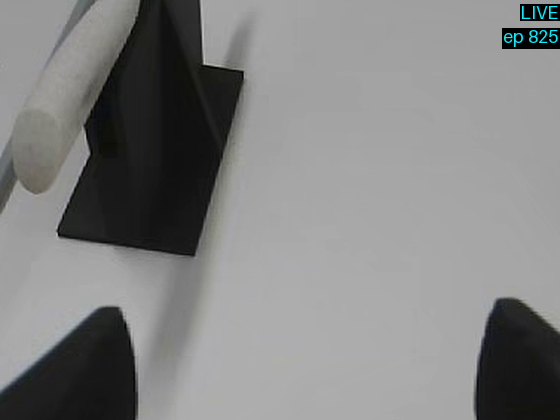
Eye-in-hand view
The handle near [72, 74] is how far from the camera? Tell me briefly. Around 11.2 in.
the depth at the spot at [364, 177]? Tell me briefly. Close to 17.9 in.
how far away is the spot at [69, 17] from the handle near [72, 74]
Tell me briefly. Roughly 10.5 in in a straight line.
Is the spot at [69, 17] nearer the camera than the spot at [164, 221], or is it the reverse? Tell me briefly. The spot at [164, 221], it seems.
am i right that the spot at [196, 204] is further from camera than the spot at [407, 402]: Yes
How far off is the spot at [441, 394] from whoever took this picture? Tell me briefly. Roughly 14.5 in from the viewpoint.
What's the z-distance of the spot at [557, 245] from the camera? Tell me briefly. 16.9 in, roughly.
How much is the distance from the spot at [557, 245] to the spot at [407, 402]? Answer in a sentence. That's roughly 5.6 in.
